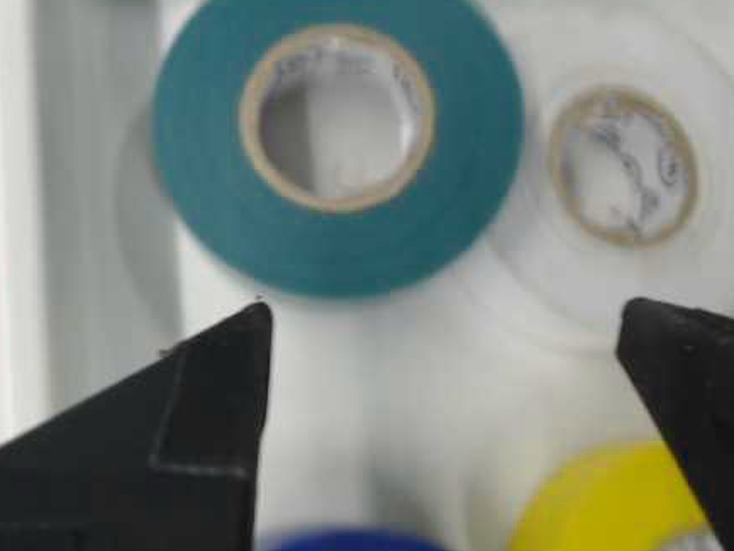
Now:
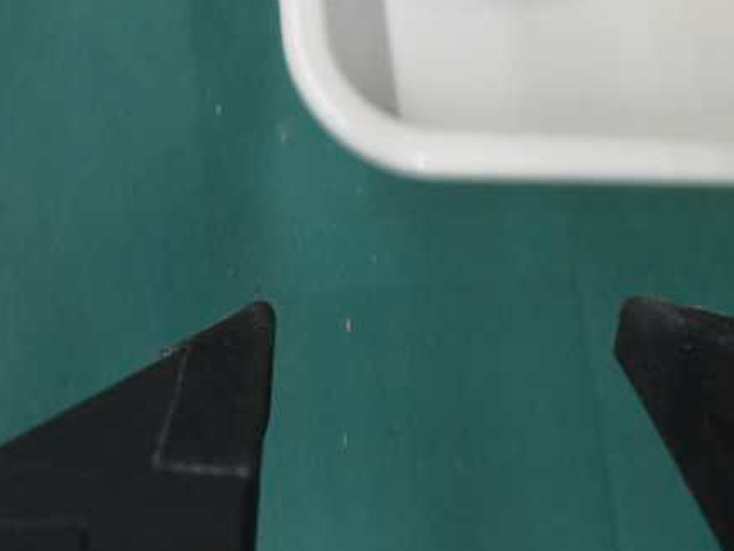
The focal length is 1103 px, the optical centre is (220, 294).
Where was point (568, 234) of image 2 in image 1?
out of view
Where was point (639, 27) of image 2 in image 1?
out of view
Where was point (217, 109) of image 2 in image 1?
out of view
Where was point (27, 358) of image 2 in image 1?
out of view
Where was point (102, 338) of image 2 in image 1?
out of view
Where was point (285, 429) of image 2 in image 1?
out of view
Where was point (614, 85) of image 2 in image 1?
out of view
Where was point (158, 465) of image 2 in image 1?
on the gripper
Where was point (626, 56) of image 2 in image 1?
out of view
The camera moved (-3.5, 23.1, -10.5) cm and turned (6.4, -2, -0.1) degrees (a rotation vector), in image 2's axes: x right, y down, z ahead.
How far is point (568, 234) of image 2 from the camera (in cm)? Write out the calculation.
In image 1: out of view, so can't triangulate
Estimated depth ≈ 29.6 cm
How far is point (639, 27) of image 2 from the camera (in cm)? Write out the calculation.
In image 1: out of view, so can't triangulate
Estimated depth ≈ 31.5 cm
